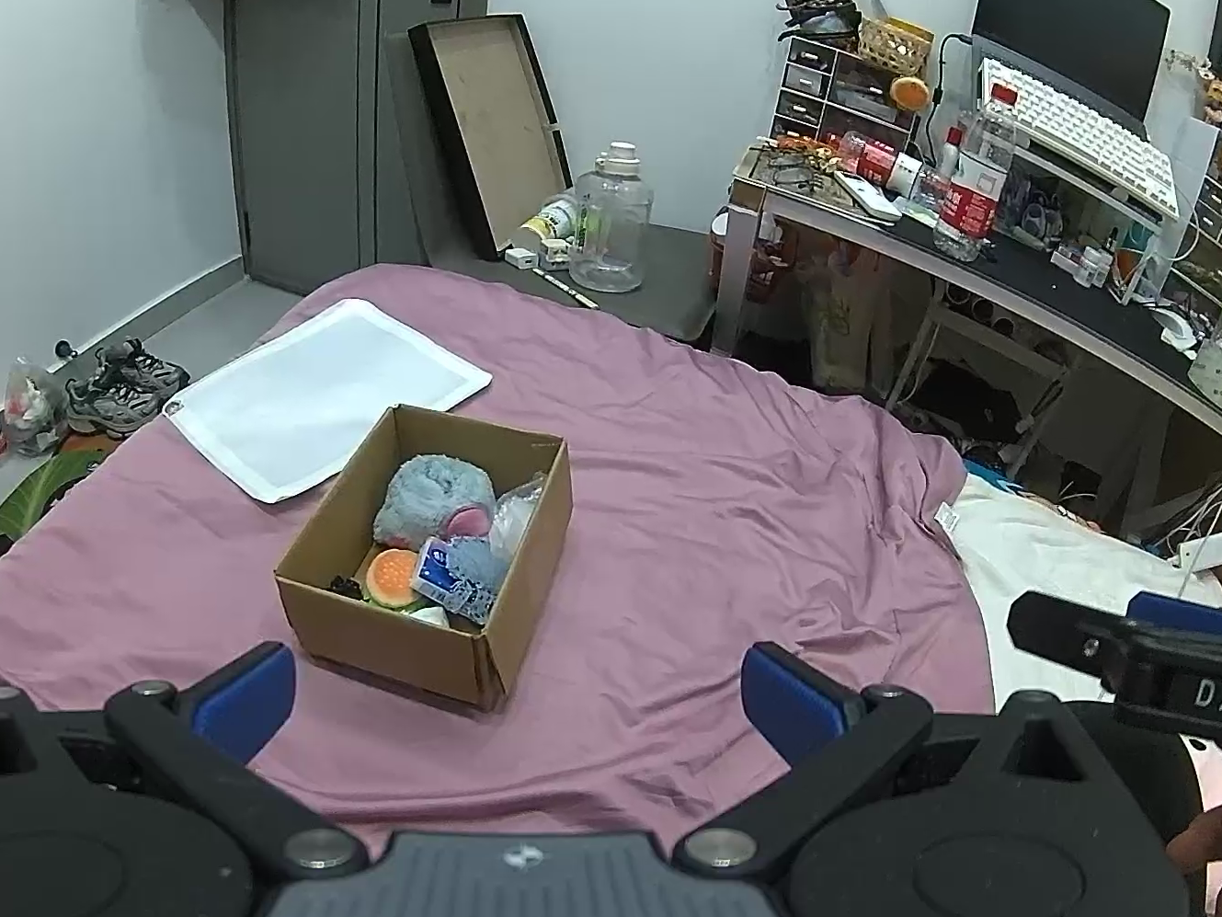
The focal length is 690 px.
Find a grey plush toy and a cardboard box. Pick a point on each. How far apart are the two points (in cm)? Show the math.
Grey plush toy: pixel (438, 496), depth ≈ 53.0 cm
Cardboard box: pixel (473, 666), depth ≈ 41.5 cm
Gap across the image ≈ 10.9 cm
Depth gap = 53.0 - 41.5 = 11.5 cm
Straight-line distance = sqrt(gap across the image^2 + depth gap^2) = sqrt(10.9^2 + 11.5^2) = 15.8 cm
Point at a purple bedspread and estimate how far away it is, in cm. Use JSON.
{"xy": [745, 508], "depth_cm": 63.3}
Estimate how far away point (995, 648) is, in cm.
52.1
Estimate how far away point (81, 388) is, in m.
1.266
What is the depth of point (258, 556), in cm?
56.1
